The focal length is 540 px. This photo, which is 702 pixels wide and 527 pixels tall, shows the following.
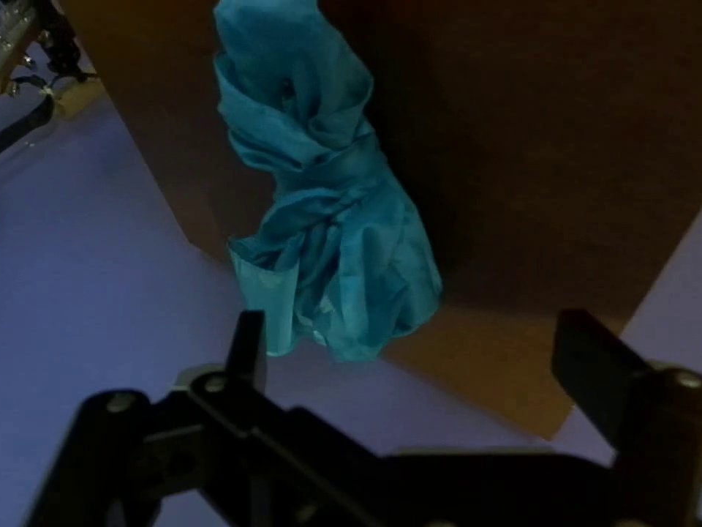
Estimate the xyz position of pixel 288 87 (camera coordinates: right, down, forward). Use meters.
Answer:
(-0.024, -0.066, 0.202)

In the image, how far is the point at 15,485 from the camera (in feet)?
1.390

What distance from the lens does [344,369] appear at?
17.67 inches

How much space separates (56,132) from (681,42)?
734mm

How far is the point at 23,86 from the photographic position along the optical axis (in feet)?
2.387

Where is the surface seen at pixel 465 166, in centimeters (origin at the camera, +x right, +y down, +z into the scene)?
(4.8, -4.1, 23.3)

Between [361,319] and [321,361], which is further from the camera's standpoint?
[321,361]

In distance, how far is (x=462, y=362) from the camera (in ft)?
1.217

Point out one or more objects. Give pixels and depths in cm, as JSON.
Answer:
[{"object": "blue umbrella", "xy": [335, 205], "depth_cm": 23.2}, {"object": "cabinet", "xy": [532, 184], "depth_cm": 21.9}, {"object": "purple wall", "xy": [58, 278], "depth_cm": 54.0}]

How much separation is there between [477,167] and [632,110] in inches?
2.55

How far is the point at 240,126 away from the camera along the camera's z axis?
0.207 metres

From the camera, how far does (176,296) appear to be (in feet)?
1.665

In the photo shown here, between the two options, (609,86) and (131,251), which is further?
(131,251)

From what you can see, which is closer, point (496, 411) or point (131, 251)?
point (496, 411)

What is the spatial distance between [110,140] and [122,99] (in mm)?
327

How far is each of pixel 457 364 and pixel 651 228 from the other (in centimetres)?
19.5

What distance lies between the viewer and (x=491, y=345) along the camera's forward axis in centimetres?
33.0

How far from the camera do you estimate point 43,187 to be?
0.625 metres
